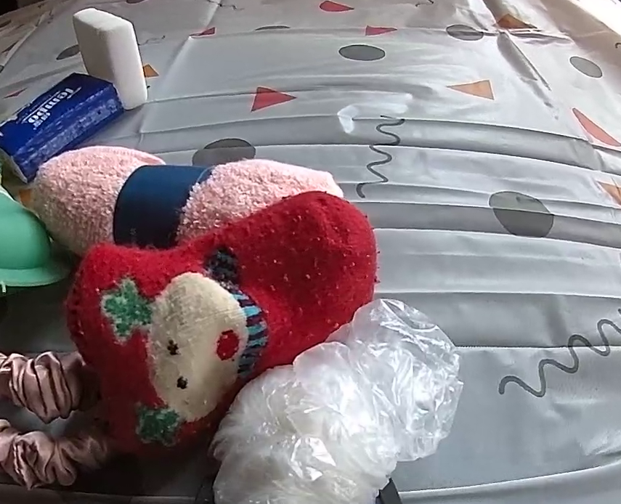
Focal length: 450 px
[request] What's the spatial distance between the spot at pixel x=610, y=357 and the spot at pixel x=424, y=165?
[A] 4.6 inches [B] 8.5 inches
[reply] [A] 4.6 inches
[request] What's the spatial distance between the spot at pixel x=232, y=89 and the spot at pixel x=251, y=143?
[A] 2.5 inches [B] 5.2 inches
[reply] [A] 2.5 inches
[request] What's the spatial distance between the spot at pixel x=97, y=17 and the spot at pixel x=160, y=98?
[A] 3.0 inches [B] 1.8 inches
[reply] [A] 3.0 inches
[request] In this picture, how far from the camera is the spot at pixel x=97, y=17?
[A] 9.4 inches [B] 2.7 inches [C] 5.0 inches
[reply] [A] 9.4 inches
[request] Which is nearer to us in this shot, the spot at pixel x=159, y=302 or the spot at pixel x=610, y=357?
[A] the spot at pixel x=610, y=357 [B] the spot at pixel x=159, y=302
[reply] [B] the spot at pixel x=159, y=302
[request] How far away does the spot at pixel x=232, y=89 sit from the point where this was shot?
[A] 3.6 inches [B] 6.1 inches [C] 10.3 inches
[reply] [C] 10.3 inches
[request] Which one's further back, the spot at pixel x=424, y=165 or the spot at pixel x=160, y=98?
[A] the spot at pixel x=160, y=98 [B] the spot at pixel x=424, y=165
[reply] [A] the spot at pixel x=160, y=98
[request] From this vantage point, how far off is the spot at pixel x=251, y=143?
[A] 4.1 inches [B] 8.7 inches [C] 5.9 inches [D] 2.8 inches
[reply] [B] 8.7 inches
